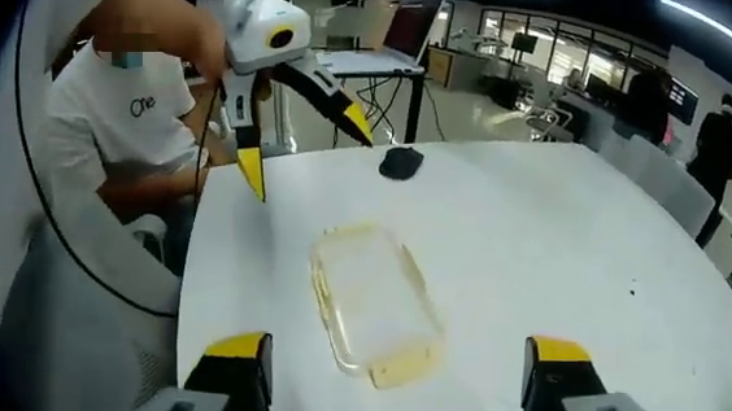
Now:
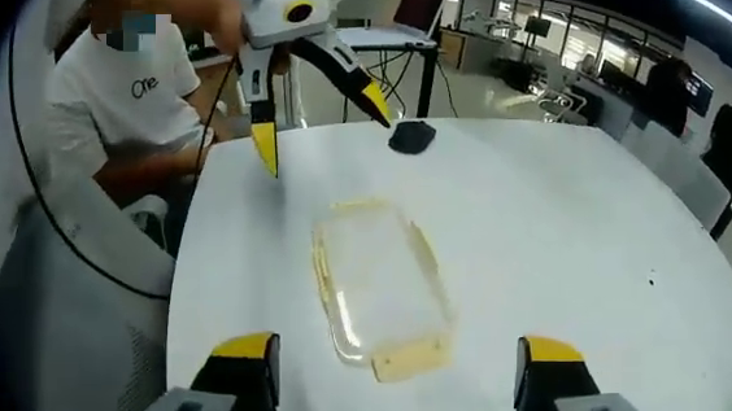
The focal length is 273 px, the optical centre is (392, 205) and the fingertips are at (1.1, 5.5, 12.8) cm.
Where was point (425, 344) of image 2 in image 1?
[416, 354]
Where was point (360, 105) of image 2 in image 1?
[342, 127]
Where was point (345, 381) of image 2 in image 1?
[346, 390]
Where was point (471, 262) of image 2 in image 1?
[459, 280]
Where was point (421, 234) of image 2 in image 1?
[410, 255]
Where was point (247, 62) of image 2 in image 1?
[230, 88]
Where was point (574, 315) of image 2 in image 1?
[560, 324]
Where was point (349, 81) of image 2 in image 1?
[331, 104]
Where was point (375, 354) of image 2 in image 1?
[373, 364]
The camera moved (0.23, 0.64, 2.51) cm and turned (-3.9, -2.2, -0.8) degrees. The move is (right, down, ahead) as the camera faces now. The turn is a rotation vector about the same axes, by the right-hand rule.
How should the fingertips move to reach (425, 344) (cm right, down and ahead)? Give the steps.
Match in image 1: (416, 354)
Lens distortion: too large to triangulate
Estimated depth ≈ 20.5 cm
Right of the camera ≈ 2.7 cm
Down from the camera ≈ 11.6 cm
From the fingertips = (right, down, depth) − fingertips = (2.7, 11.6, 20.5) − (1.1, 5.5, 12.8) = (1.6, 6.1, 7.7) cm
Between the fingers? no
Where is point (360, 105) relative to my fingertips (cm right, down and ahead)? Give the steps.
Match in image 1: (342, 127)
Lens distortion: too large to triangulate
Estimated depth ≈ 25.7 cm
Right of the camera ≈ -3.2 cm
Down from the camera ≈ -9.9 cm
From the fingertips = (right, down, depth) − fingertips = (-3.2, -9.9, 25.7) − (1.1, 5.5, 12.8) = (-4.3, -15.4, 12.9) cm
Between the fingers? no
